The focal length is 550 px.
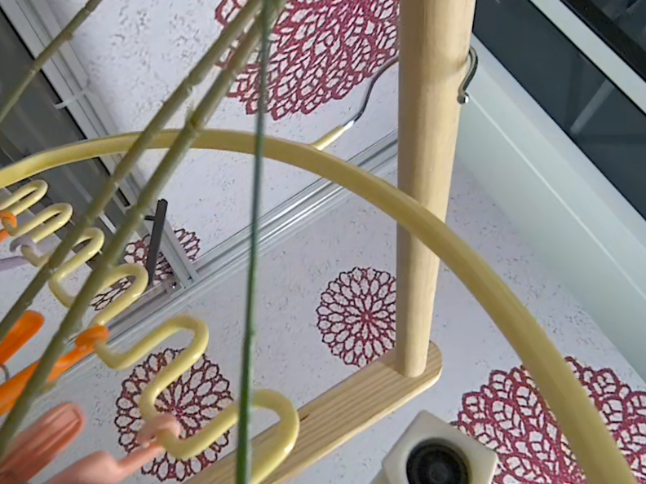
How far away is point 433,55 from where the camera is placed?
23.6 centimetres

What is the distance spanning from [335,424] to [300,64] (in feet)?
1.333

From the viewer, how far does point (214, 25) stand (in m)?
0.555

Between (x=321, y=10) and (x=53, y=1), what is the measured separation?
306 millimetres

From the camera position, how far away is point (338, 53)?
725mm

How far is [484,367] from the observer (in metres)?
0.923

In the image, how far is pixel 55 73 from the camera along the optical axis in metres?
0.436

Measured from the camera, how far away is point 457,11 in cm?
22.1

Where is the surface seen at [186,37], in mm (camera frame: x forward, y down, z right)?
(540, -187, -139)

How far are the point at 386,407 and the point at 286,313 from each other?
0.446 m

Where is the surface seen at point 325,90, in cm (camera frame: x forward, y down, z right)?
(77.5, -19.2, -0.6)

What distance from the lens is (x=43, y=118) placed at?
44.0cm

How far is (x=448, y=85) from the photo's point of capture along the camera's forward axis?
25.0 centimetres

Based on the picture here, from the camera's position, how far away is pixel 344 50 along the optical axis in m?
0.723

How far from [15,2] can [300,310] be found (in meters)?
0.668

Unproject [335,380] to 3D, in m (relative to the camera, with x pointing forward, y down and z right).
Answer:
(0.915, 0.220, 0.013)
